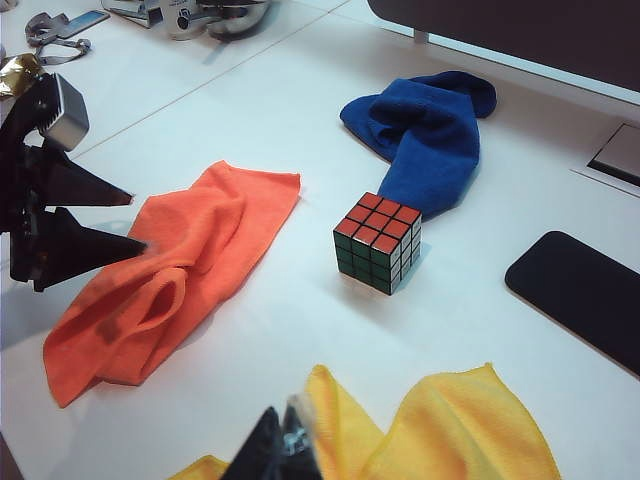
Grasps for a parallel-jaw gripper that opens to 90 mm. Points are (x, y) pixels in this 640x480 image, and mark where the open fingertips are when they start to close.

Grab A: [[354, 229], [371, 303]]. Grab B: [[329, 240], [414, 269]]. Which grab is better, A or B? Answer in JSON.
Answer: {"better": "B", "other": "finger_hits_object"}

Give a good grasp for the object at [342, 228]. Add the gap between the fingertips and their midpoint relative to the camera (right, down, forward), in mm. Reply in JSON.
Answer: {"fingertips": [[329, 249], [428, 243]], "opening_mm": 90, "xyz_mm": [48, 8, 414]}

